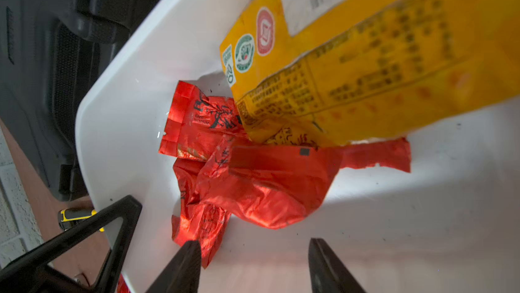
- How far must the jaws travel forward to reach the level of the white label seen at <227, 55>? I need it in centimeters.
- Roughly 4.8 centimeters.
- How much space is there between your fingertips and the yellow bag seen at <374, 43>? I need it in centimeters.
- Roughly 8.9 centimeters.
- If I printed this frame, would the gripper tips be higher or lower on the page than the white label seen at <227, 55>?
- Lower.
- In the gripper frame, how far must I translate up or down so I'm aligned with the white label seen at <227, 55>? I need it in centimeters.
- Up by 7.4 centimeters.
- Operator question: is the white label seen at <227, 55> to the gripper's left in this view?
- Yes.
